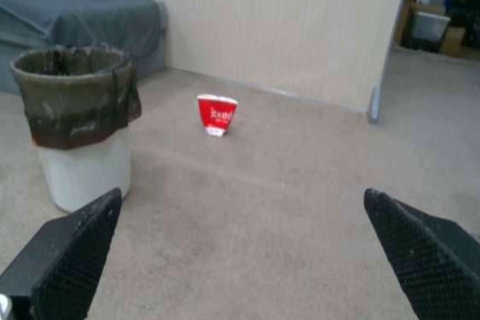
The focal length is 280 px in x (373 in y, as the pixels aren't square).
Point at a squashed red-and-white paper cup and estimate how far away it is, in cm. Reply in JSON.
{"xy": [217, 109], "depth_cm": 105.4}
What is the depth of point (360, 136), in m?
1.159
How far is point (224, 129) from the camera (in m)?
1.078
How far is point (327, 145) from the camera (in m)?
1.030
